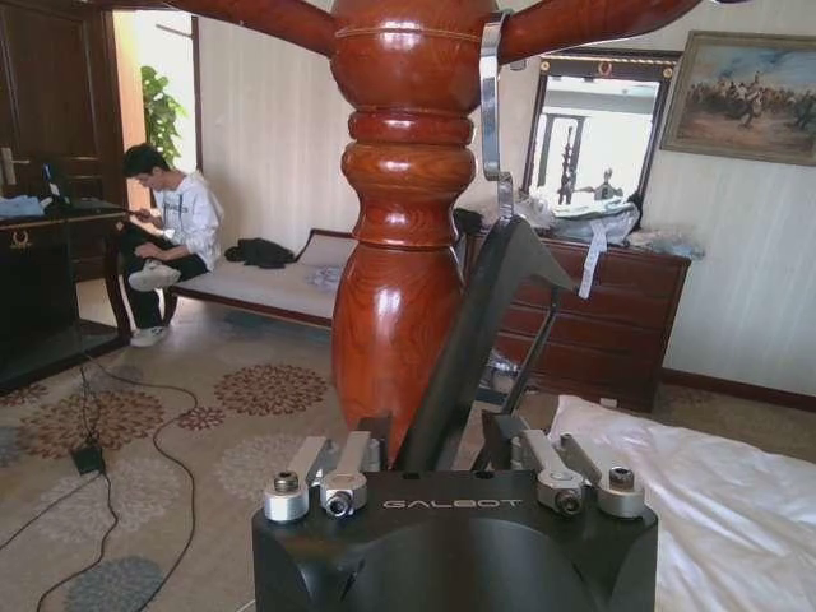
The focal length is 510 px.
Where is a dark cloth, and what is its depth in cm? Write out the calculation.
Position in the image: (256, 251)
Edge pixels: (234, 247), (293, 260)
Size in the image = √((293 − 234)² + (260 − 247)²) = 60 px
True size ≈ 45.5 cm
Depth = focal length × true size ÷ size in the image = 510 × 45.5 ÷ 60 = 386.8 cm
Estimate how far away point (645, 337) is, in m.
2.767
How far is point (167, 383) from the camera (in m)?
2.617
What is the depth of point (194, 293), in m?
3.193
